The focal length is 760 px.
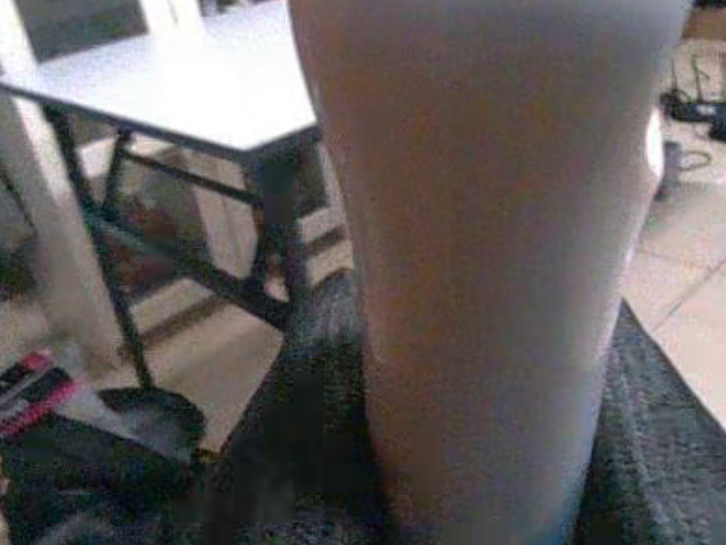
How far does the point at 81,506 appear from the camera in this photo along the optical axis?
915 millimetres

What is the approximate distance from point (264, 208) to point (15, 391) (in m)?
0.458

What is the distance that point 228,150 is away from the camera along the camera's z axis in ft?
2.072

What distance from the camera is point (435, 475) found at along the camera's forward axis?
0.061m

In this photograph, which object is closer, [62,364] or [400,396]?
[400,396]

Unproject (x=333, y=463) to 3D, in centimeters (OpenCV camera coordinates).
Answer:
(-0.2, 1.6, 6.4)

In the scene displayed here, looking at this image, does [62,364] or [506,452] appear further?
[62,364]

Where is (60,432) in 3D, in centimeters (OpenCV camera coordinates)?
(-36.6, 19.4, 94.6)

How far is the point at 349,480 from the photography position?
6.3cm

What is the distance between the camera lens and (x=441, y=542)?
0.213ft

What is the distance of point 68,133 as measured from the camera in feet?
3.560

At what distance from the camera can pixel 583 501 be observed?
6.8cm

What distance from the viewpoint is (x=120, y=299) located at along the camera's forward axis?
4.047 ft
